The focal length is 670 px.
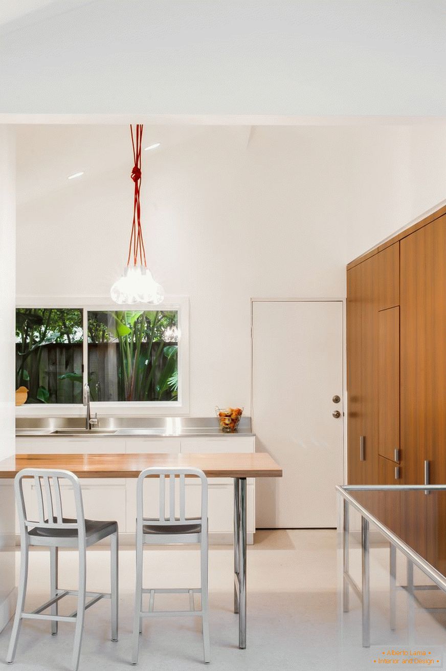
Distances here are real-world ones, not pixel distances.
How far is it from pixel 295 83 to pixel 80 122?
91cm

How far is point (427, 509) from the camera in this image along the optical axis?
7.43 ft

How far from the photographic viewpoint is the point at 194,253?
19.8ft

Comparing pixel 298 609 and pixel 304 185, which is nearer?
pixel 298 609

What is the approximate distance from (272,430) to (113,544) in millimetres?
2689

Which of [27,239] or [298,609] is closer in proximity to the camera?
[298,609]

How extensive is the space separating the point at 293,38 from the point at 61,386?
4077 mm

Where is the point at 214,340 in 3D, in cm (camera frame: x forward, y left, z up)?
(602, 8, -4)

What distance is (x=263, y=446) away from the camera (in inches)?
235

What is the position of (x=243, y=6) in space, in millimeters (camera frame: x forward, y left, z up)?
(2750, -83, 1355)

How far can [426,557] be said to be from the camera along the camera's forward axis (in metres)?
1.94

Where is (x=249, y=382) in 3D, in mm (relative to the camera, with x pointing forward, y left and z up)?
(5988, -241, -422)

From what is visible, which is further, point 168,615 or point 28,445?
point 28,445

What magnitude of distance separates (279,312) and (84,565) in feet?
10.7

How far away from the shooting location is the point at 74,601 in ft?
13.8

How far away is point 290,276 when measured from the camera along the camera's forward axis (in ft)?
19.8

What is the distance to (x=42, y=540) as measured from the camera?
10.9 feet

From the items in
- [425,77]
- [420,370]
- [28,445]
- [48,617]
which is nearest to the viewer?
[425,77]

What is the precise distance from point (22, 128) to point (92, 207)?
958 millimetres

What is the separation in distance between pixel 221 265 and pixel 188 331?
2.17 ft

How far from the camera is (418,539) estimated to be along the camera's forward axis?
7.12ft

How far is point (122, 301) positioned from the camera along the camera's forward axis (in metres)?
4.40

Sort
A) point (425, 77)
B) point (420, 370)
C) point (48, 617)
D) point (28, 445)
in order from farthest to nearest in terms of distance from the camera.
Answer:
point (28, 445) → point (420, 370) → point (48, 617) → point (425, 77)
